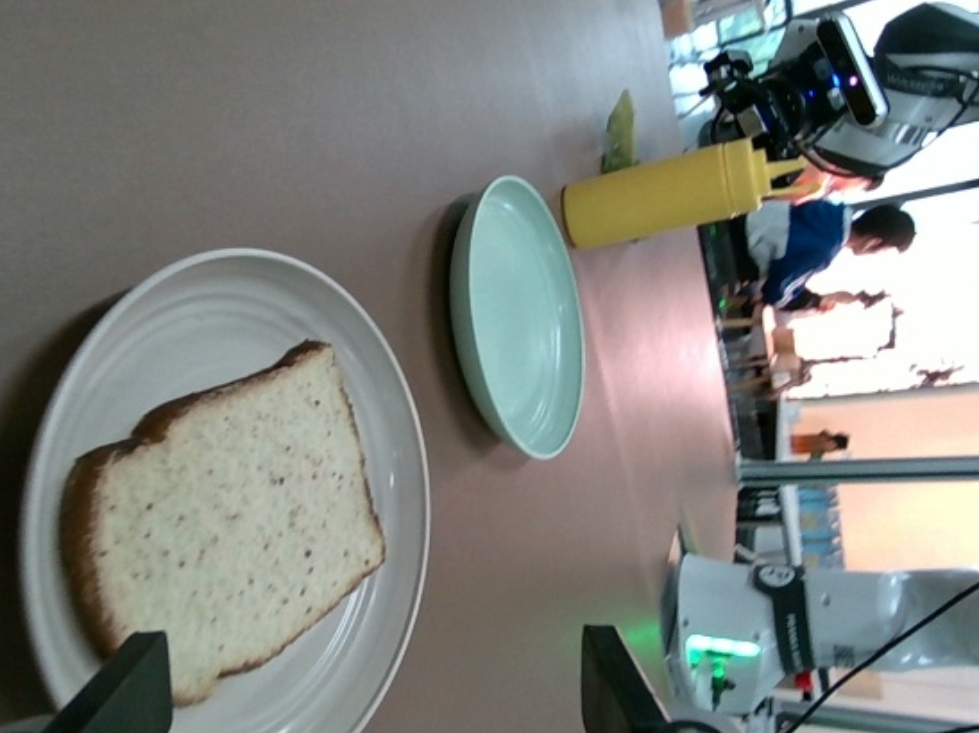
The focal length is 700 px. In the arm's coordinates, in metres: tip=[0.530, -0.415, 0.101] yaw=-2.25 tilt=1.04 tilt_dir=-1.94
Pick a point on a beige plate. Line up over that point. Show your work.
Beige plate: pixel (204, 319)
Where the gripper would land: (135, 613)
Error right in the picture: about 0.031 m
Error up in the picture: about 0.102 m
Picture right, in the arm's axes = (cos(yaw), sin(yaw)) = (cos(-2.25), sin(-2.25)) = (-0.628, -0.778)
Picture up, in the arm's axes = (-sin(yaw), cos(yaw)) = (0.778, -0.628)
Move = error right * picture right + error up * picture up = 0.031 * (-0.628, -0.778) + 0.102 * (0.778, -0.628) = (0.060, -0.088) m
Target = tip + move = (0.530, -0.415) + (0.060, -0.088) = (0.590, -0.503) m
Length of the move = sqrt(0.060^2 + (-0.088)^2) = 0.107 m
Lined up already (within 0.02 m)? 0.107 >= 0.02, so no
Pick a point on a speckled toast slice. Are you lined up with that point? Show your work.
Speckled toast slice: pixel (222, 515)
Where the gripper would land: (135, 613)
Error right in the picture: about 0.033 m
Error up in the picture: about 0.029 m
Picture right, in the arm's axes = (cos(yaw), sin(yaw)) = (cos(-2.25), sin(-2.25)) = (-0.628, -0.778)
Picture up, in the arm's axes = (-sin(yaw), cos(yaw)) = (0.778, -0.628)
Move = error right * picture right + error up * picture up = 0.033 * (-0.628, -0.778) + 0.029 * (0.778, -0.628) = (0.002, -0.044) m
Target = tip + move = (0.530, -0.415) + (0.002, -0.044) = (0.532, -0.459) m
Length of the move = sqrt(0.002^2 + (-0.044)^2) = 0.044 m
Lined up (within 0.02 m)? 0.044 >= 0.02, so no
